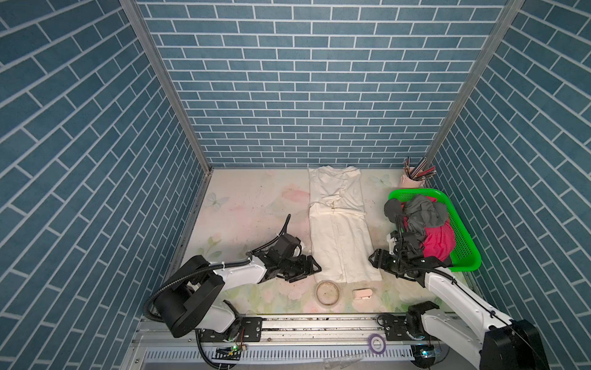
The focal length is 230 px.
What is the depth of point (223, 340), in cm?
69.2
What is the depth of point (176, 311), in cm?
42.9
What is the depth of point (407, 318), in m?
0.692
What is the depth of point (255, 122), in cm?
105.6
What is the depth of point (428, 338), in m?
0.737
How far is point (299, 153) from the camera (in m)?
1.193
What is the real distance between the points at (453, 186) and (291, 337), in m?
0.917
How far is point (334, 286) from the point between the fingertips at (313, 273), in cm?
8.9
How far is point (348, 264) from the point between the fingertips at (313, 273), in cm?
14.9
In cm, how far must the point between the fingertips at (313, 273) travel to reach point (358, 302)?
18.6
